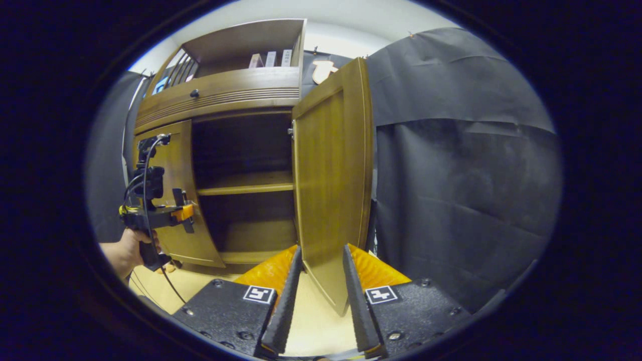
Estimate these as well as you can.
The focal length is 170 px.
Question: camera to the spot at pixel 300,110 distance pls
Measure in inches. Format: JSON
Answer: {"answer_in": 11.5}

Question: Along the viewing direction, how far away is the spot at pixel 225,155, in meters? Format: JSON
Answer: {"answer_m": 0.590}

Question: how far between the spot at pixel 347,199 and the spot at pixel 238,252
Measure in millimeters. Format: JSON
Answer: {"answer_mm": 532}

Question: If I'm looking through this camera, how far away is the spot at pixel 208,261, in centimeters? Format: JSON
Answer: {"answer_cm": 39.5}

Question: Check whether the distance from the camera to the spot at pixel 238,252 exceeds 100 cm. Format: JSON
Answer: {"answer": false}

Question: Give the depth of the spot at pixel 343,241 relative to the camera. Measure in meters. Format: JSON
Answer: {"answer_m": 0.189}

